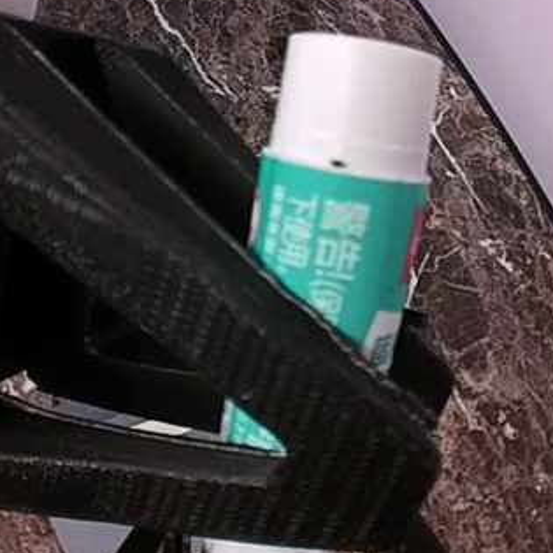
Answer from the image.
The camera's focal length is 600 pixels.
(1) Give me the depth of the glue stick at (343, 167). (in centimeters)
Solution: 6.4 cm.
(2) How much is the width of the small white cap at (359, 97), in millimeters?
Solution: 17 mm.
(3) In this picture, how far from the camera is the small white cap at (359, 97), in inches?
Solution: 2.5 in.
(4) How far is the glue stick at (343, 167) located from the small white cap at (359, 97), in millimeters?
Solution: 8 mm.
